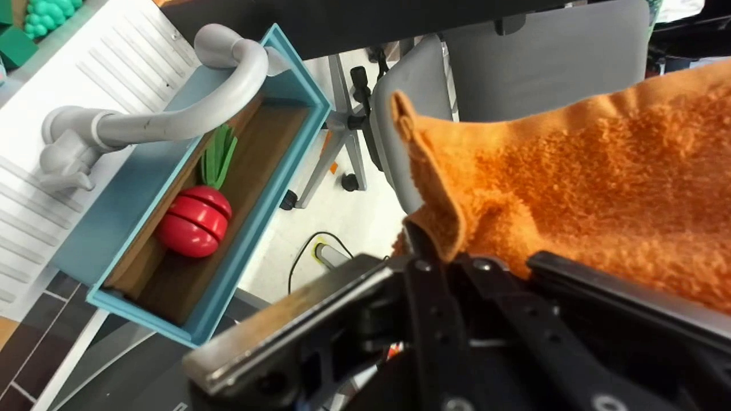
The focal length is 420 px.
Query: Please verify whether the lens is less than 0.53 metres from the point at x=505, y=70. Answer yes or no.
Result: no
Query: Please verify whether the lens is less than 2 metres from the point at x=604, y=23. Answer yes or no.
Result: yes
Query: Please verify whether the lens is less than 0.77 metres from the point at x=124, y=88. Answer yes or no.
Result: yes
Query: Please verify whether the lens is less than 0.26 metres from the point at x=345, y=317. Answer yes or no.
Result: yes
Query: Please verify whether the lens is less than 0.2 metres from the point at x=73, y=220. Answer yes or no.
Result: no
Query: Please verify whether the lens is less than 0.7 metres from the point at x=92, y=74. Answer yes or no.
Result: yes
